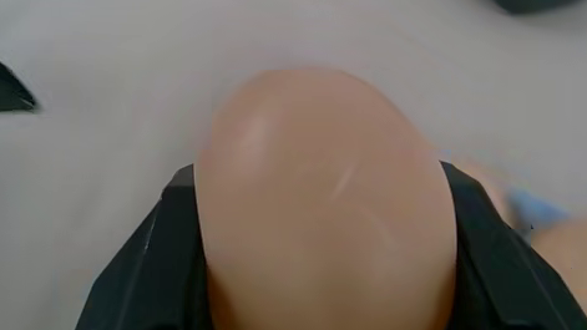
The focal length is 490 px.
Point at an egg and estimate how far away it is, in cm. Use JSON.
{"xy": [325, 209], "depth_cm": 6.1}
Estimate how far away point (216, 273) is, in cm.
6.5
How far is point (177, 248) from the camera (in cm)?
6.4
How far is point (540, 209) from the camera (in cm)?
21.3
